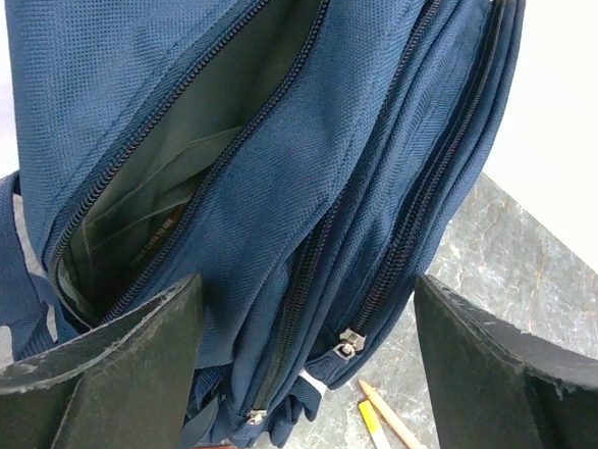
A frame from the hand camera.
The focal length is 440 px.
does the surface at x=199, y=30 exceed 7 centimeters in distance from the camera yes
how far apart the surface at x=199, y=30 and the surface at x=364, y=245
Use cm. 8.4
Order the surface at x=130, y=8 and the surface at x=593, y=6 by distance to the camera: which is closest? surface at x=130, y=8
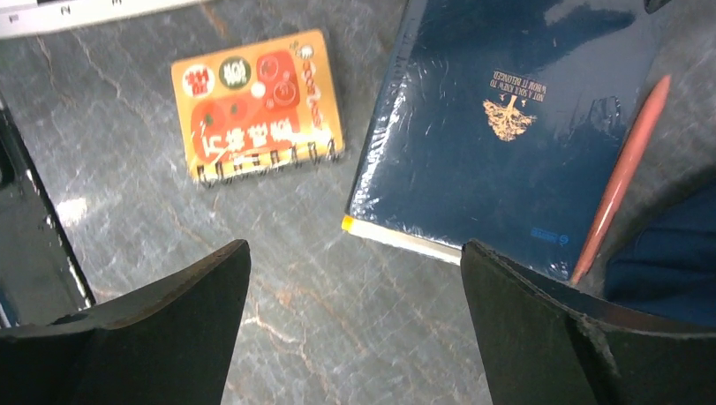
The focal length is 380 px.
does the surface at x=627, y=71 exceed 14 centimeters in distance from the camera yes
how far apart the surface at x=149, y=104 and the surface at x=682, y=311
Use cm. 32.9
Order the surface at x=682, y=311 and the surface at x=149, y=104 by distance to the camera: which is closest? surface at x=682, y=311
